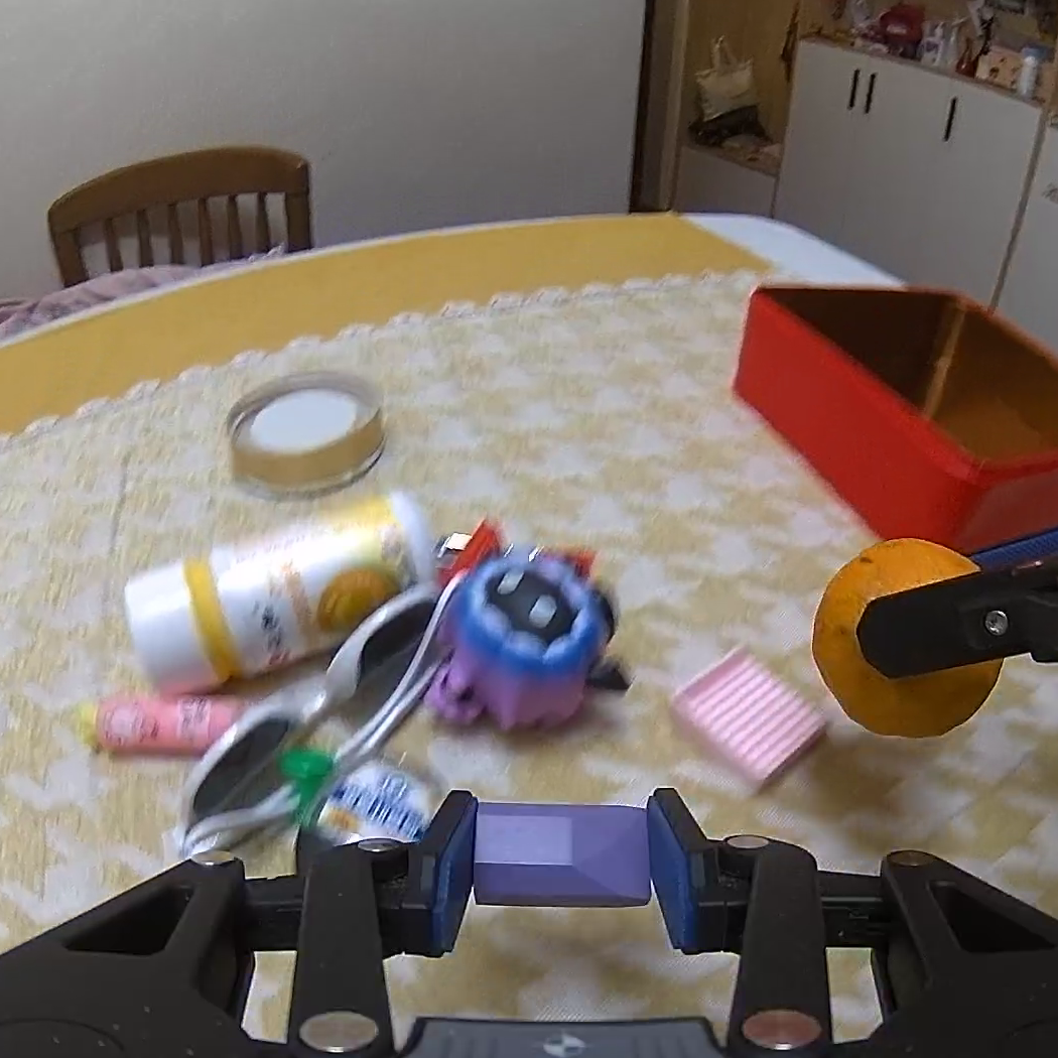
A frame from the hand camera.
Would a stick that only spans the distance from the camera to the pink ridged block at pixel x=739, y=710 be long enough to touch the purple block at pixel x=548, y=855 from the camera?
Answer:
yes
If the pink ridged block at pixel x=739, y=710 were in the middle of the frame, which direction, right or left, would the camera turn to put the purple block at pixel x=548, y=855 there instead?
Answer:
left
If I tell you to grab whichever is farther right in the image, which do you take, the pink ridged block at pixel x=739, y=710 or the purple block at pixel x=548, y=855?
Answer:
the pink ridged block
